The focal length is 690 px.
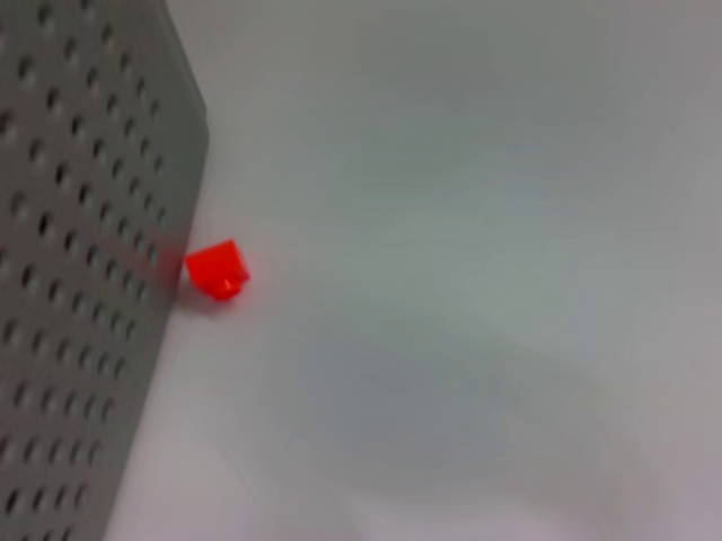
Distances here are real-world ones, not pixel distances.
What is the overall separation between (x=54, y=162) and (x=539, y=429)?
0.488 ft

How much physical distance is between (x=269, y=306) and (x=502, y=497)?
0.294ft

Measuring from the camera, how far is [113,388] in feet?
0.575

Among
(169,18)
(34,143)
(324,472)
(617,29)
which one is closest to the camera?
(34,143)

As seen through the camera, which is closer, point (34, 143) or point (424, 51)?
point (34, 143)

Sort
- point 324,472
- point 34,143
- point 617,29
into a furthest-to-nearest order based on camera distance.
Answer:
point 617,29 > point 324,472 > point 34,143

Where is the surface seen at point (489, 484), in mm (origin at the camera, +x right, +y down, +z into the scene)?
(39, 61, 200)

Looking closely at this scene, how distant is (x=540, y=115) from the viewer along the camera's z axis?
0.750 feet

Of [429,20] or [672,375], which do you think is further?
[429,20]

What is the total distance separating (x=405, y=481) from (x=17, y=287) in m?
0.122

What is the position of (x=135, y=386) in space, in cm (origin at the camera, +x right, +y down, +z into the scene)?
(-6.1, 3.1, 19.2)

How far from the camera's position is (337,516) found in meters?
0.199

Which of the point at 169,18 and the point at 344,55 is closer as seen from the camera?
the point at 169,18

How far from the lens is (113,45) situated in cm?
14.3

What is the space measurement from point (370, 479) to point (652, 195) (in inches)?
4.92

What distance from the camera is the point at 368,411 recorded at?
0.676ft

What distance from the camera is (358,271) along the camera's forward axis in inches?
8.55

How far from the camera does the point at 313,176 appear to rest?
0.226 metres

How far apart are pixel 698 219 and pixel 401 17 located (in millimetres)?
119

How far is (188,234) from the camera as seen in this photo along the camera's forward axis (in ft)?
0.710

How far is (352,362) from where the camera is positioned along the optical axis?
0.689 feet

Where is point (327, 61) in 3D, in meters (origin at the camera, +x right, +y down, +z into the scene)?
(-0.009, -0.074, 0.238)

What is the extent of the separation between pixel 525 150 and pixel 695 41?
71 millimetres
